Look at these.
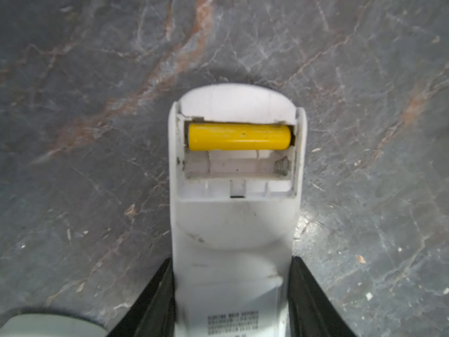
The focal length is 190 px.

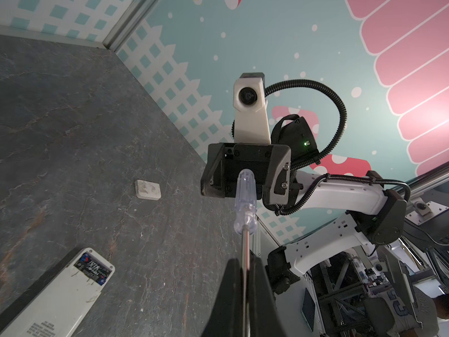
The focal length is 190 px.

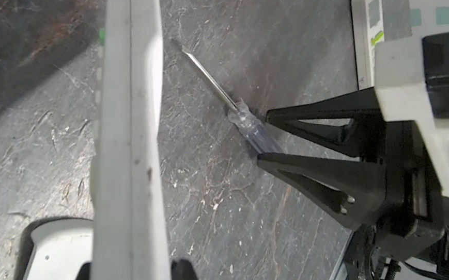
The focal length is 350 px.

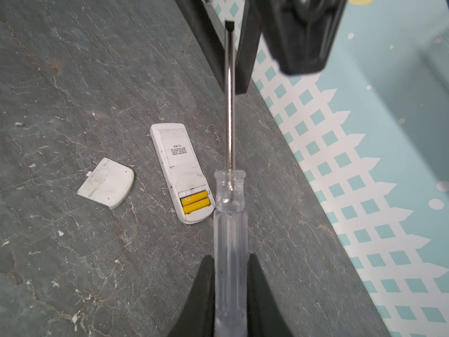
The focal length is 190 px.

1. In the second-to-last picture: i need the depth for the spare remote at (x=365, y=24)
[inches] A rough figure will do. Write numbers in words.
seventeen inches
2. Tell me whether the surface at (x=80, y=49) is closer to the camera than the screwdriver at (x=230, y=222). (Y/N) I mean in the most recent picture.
N
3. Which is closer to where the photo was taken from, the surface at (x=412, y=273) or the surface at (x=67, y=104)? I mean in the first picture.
the surface at (x=67, y=104)
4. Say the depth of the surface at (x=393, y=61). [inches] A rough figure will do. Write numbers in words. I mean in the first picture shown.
three inches
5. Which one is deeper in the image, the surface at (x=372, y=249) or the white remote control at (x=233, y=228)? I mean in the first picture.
the surface at (x=372, y=249)
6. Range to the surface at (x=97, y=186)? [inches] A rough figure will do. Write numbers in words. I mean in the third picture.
three inches
